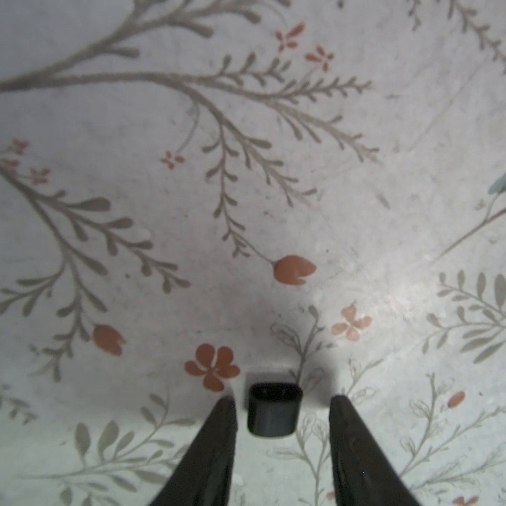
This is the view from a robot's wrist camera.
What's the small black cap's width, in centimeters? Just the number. 1.7
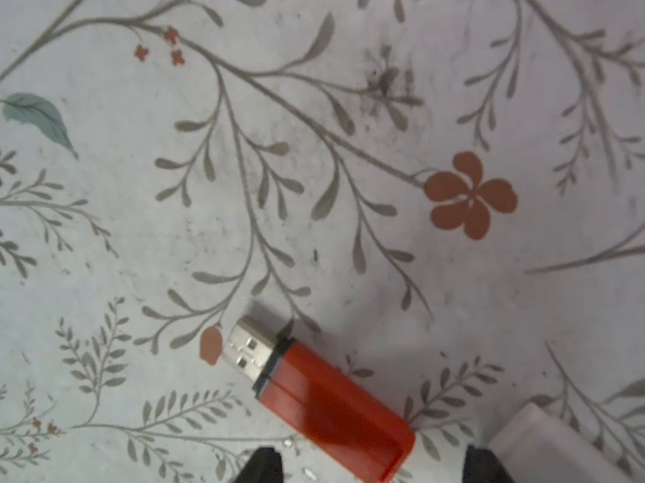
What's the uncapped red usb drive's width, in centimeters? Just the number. 1.8
